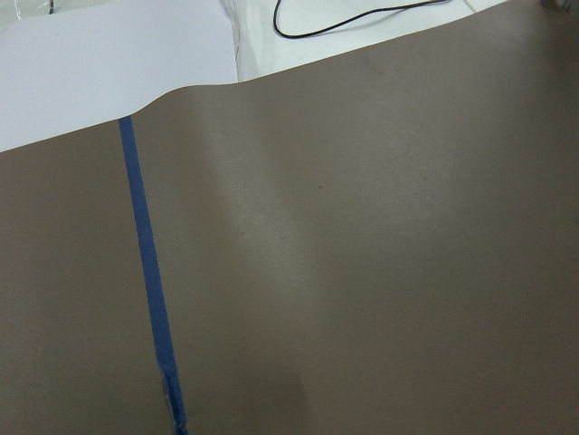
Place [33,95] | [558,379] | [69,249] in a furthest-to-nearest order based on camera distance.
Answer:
[33,95]
[69,249]
[558,379]

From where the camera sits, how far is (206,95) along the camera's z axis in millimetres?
331

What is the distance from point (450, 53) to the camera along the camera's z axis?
0.34 meters

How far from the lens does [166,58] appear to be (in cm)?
49.2

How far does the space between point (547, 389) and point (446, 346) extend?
0.174 feet

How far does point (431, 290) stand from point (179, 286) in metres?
0.15

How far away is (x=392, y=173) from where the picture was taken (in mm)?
289

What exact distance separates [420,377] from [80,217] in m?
0.24

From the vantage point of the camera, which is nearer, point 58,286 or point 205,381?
point 205,381

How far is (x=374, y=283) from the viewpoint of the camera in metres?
0.25

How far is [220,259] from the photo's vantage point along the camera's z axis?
0.27 meters

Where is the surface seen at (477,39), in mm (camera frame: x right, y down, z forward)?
(154, -148, 344)

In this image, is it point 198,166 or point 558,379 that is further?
point 198,166

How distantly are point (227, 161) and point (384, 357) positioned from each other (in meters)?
0.17

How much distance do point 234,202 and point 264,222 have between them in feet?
0.09

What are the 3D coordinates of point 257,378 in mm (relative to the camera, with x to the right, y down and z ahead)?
(-18, 87, 230)

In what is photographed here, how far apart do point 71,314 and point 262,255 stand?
121mm

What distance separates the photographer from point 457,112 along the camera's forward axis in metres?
0.31

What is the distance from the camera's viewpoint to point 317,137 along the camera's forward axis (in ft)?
1.01

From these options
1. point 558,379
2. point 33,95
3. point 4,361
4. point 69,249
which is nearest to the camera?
point 558,379

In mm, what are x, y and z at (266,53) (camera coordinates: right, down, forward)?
(-28, -202, 509)

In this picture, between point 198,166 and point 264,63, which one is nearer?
point 198,166

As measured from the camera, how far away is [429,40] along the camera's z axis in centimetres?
34.8
